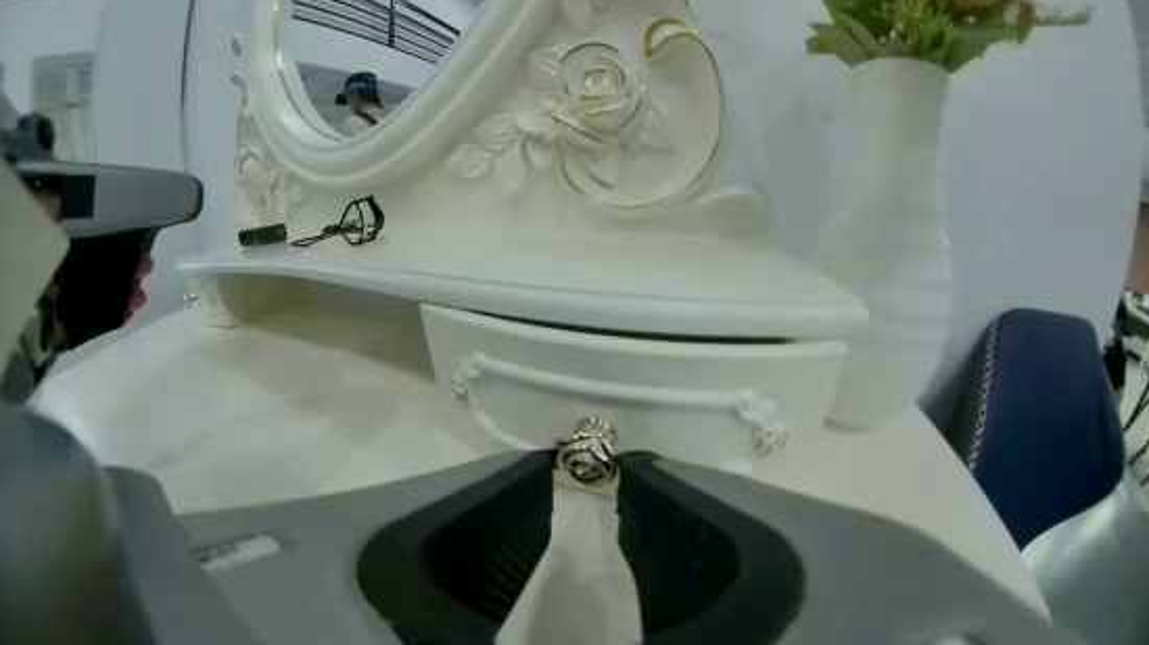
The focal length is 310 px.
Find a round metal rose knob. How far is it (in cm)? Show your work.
Location: (588, 460)
Edges: (558, 450), (613, 450)
Size in pixels = 613 - 558 = 55 px
Physical size ≈ 1.9 cm
Depth = focal length × physical size / size in pixels = 310 × 1.9 / 55 = 10.7 cm
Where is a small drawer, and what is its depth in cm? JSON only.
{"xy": [740, 408], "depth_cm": 10.5}
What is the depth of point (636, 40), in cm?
17.6
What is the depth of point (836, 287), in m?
0.116
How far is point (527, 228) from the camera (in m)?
0.240
